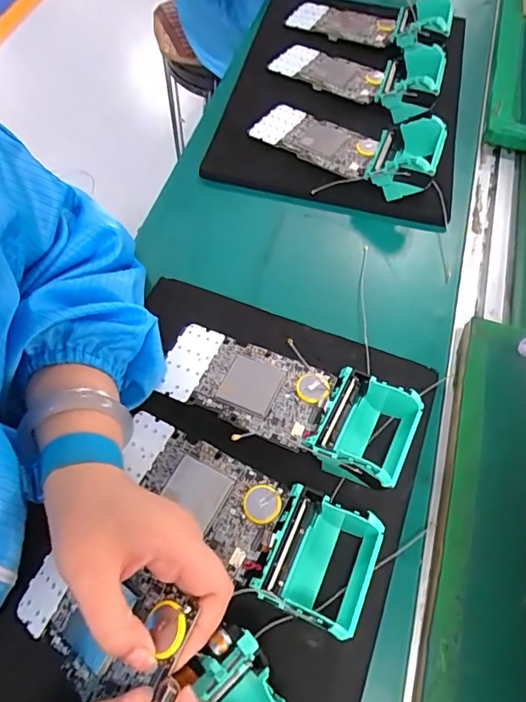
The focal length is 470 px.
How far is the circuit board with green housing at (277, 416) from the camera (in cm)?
33.9
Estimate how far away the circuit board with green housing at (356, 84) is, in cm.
51.9
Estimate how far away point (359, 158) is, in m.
0.428
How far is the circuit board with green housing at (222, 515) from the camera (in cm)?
29.9
